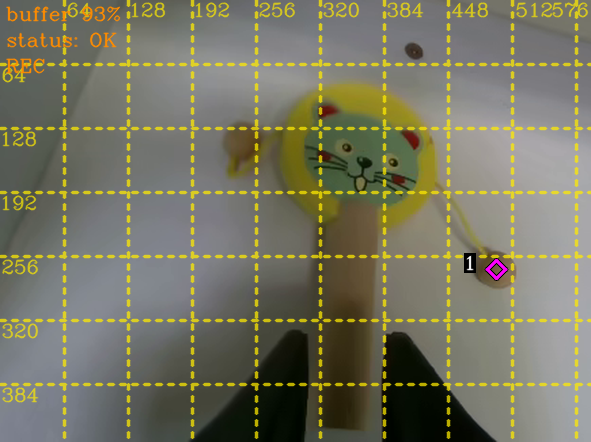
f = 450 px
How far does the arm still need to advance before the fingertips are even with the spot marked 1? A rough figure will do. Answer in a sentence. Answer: The remaining forward travel before the fingers are even with the spot marked 1 is 2 inches.
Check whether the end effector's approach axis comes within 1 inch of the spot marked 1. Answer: Nope
